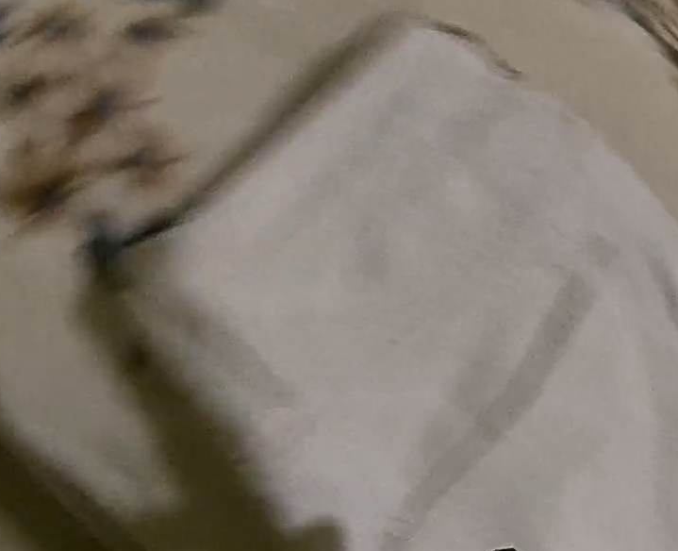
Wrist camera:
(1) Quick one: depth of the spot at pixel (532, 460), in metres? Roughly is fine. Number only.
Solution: 0.17
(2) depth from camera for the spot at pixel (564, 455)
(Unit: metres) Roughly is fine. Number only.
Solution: 0.17
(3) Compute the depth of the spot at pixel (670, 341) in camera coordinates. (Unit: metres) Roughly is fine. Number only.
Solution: 0.19
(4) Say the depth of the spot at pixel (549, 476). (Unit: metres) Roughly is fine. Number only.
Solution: 0.17
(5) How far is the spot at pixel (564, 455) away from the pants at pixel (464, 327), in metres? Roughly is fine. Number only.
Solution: 0.05
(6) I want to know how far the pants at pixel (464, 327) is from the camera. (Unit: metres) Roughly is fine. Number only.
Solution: 0.17
